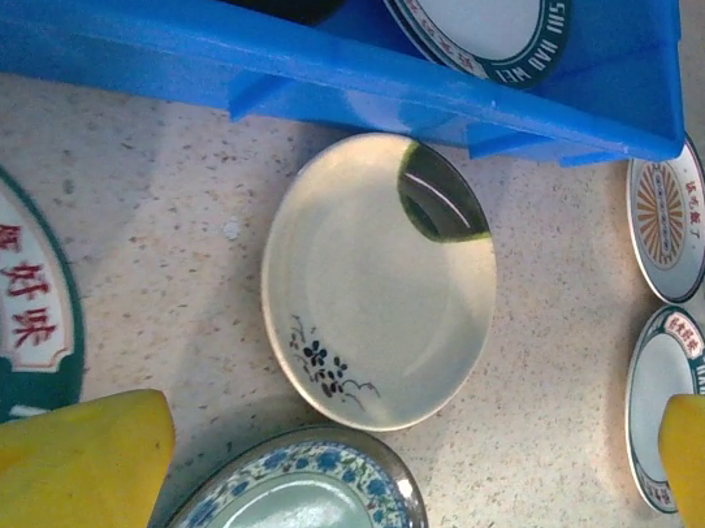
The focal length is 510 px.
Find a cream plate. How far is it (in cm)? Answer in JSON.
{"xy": [379, 271], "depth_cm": 27.5}
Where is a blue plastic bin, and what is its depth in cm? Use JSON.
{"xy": [73, 21], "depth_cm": 11.3}
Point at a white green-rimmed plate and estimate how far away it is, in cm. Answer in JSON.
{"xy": [671, 359], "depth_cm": 48.5}
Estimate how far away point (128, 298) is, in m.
0.198
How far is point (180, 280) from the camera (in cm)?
21.1
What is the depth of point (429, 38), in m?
0.270
